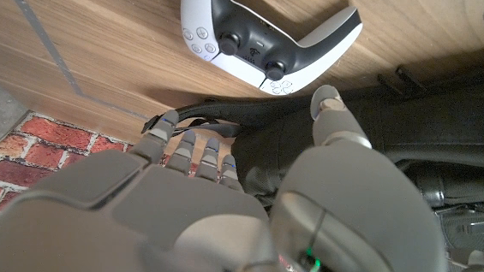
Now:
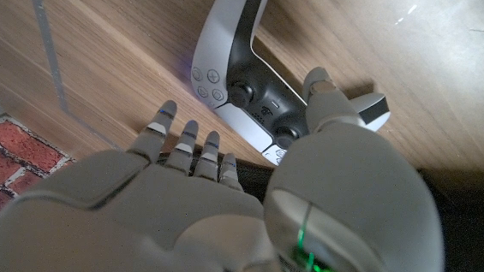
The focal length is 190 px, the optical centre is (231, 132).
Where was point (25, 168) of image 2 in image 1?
[67, 151]
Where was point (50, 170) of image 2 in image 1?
[87, 148]
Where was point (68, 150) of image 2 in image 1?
[95, 127]
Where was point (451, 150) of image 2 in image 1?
[425, 41]
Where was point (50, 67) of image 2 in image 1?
[53, 57]
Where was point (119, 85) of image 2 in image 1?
[120, 59]
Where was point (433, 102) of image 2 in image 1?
[404, 1]
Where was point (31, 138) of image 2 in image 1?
[60, 126]
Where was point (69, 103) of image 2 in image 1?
[81, 87]
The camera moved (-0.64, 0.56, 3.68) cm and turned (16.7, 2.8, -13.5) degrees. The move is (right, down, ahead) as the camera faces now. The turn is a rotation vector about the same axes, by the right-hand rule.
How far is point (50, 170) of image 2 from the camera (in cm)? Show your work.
Same point in image 1: (87, 148)
Lens distortion: small
Without the rotation = (87, 148) rotated by (-16.7, -2.8, 13.5) degrees = (59, 169)
Disparity in x = 59 - 50 = 9 px, too small to triangulate
Depth by eye: about 55.2 cm
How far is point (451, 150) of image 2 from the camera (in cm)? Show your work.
Same point in image 1: (425, 41)
Lens distortion: small, but non-square pixels can throw off triangulation
Depth by eye: about 16.5 cm
